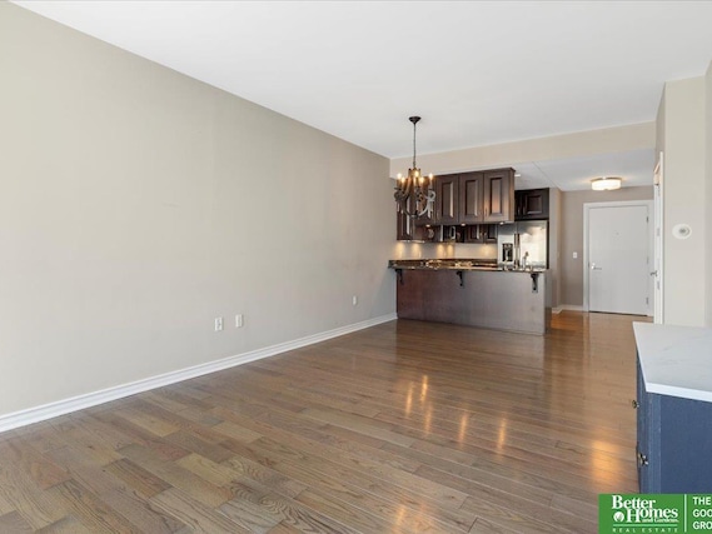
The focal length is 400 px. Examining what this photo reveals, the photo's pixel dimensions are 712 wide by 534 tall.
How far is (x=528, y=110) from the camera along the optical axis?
4286 mm

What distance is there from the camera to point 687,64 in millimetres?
3273

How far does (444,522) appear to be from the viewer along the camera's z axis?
5.53ft

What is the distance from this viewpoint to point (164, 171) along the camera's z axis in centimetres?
337

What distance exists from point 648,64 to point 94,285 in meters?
4.68

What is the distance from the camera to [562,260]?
8.10 m

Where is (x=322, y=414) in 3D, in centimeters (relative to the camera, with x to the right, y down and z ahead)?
(-24, 103, 280)

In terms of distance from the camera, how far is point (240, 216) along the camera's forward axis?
4041 mm

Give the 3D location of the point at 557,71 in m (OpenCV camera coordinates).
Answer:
(1.70, -1.65, 3.41)

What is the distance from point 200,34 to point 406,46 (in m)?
1.51

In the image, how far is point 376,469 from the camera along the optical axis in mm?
2095

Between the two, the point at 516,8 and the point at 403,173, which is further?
the point at 403,173

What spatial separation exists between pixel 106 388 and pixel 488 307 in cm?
486

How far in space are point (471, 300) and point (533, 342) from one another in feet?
4.01

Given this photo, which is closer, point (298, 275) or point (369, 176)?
point (298, 275)

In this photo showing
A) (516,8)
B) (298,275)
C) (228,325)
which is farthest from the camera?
(298,275)

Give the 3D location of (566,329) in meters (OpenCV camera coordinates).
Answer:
(3.10, 0.92, 5.93)

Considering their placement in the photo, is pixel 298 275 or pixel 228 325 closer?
pixel 228 325

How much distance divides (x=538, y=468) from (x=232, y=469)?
1.61 m

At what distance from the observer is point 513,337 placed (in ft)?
17.6

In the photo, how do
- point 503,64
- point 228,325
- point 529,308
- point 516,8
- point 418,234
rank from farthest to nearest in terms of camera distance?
point 418,234, point 529,308, point 228,325, point 503,64, point 516,8

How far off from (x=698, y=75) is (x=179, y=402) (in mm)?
5044

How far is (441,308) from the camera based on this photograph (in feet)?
20.9
